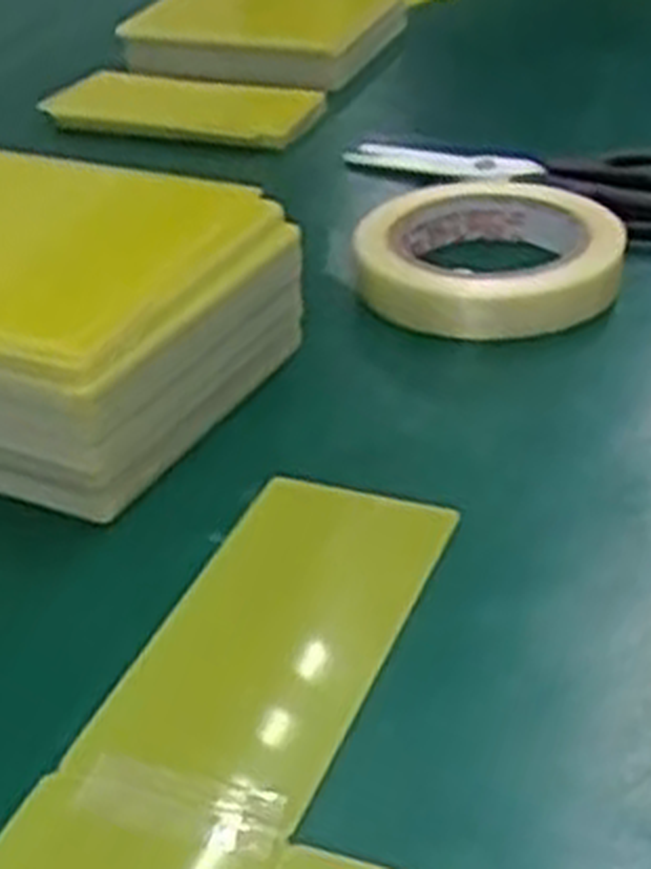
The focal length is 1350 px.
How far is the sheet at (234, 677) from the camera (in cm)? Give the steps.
Edges: (59, 770), (456, 513)
Actual size: about 13.6 cm
Size in the image = sqrt((456 - 59)^2 + (770 - 513)^2) = 473 px
Depth = focal length * actual size / size in the image = 1350 * 13.6 / 473 = 38.8 cm
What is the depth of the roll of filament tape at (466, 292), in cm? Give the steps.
Edges: (351, 257), (625, 257)
Actual size: about 11.9 cm
Size in the image = 625 - 351 = 274 px
Depth = focal length * actual size / size in the image = 1350 * 11.9 / 274 = 58.6 cm
